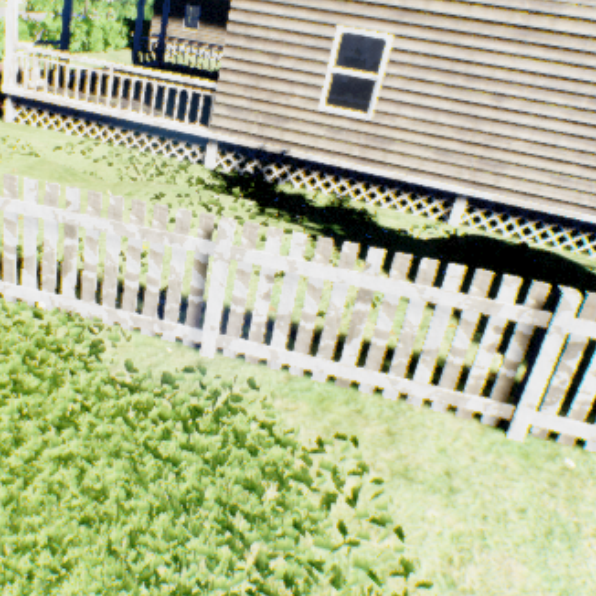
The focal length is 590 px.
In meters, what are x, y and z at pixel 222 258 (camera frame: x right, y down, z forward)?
(-0.60, -0.32, 4.54)

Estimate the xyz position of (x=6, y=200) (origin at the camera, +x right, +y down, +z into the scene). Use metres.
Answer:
(-2.45, -0.81, 4.52)

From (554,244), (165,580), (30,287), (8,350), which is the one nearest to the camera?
(165,580)

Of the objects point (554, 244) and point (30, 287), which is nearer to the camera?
point (30, 287)

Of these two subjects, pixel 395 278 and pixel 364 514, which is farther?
pixel 395 278

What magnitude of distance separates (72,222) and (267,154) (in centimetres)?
787

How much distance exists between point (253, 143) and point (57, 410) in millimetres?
8835

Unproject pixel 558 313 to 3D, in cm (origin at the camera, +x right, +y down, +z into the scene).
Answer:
(175, 7, 452)

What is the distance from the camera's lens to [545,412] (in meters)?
4.98

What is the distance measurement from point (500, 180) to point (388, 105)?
2476 millimetres

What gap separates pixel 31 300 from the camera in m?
4.92

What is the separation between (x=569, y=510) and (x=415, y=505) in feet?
3.55

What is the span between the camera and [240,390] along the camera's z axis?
15.2 ft

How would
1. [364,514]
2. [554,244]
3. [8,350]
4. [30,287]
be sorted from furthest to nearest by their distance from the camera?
[554,244], [30,287], [8,350], [364,514]

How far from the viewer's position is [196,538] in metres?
3.27

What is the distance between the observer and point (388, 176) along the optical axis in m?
11.7

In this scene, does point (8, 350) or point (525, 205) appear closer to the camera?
point (8, 350)

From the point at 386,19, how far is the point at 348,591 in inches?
388

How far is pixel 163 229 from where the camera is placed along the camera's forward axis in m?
4.57

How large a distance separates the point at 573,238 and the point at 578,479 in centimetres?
821

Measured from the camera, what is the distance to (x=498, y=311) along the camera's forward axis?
4.60m

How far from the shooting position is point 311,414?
4.62 metres

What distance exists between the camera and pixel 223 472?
3.76 meters
